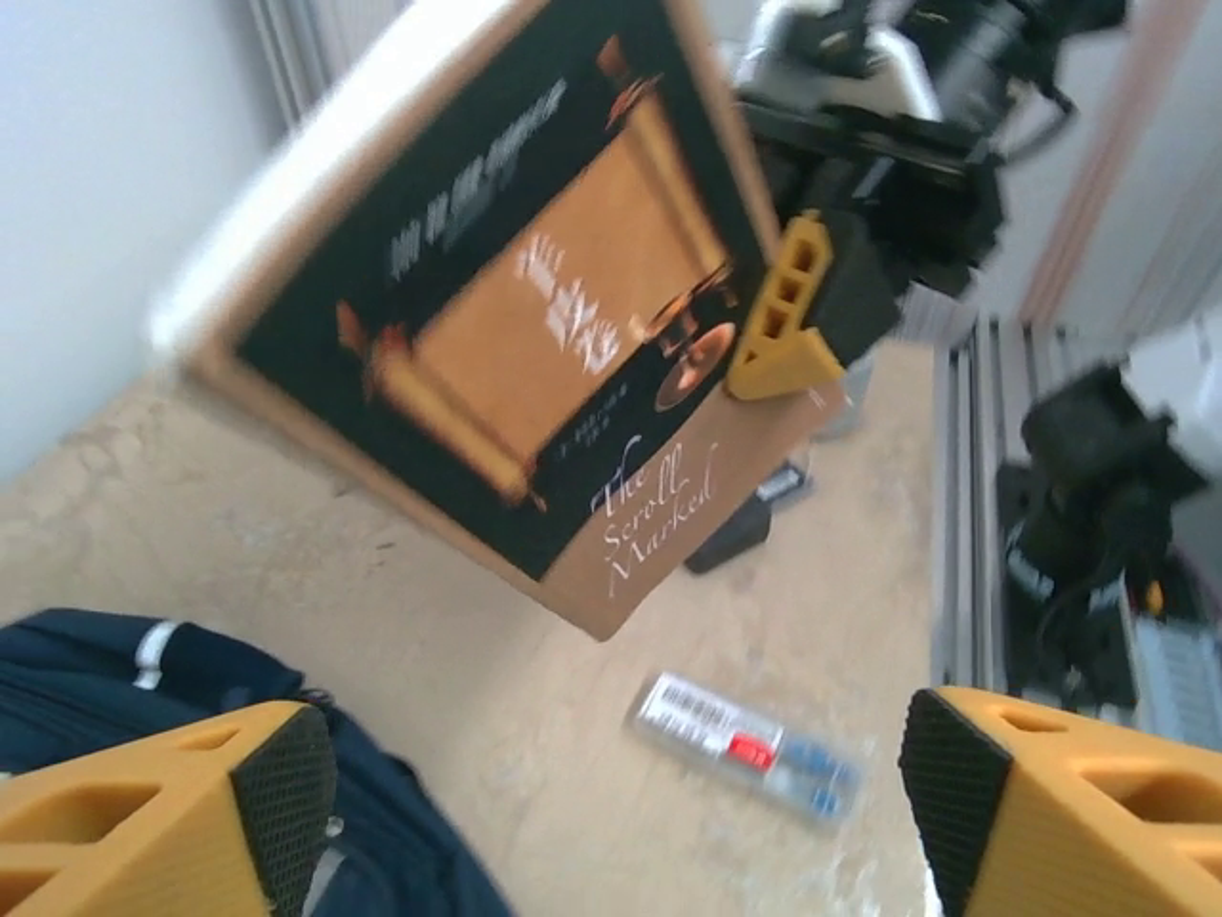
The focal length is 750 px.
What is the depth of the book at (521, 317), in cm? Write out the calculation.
Real size: about 13.6 cm
Opposite edges: (369, 486), (728, 89)
Size in pixels = sqrt((728 - 369)^2 + (486 - 89)^2) = 535 px
Depth = focal length * real size / size in pixels = 750 * 13.6 / 535 = 19.1 cm
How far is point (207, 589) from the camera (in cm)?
51.0
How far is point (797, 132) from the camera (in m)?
0.234
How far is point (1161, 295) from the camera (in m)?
0.668
